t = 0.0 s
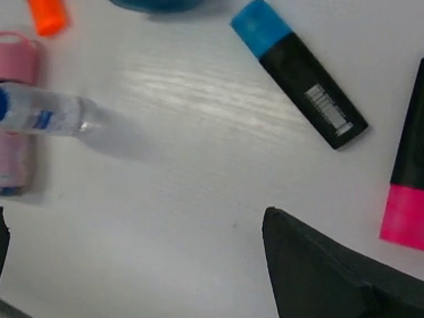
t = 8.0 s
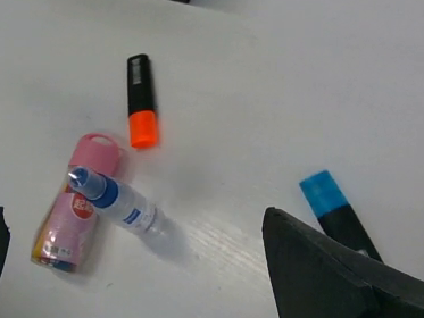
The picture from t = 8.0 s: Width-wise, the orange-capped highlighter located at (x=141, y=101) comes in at 27 mm.
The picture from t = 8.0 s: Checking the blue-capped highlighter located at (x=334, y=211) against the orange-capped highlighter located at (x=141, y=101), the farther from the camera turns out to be the orange-capped highlighter.
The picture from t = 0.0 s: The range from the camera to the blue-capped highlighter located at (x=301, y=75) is 264 mm.
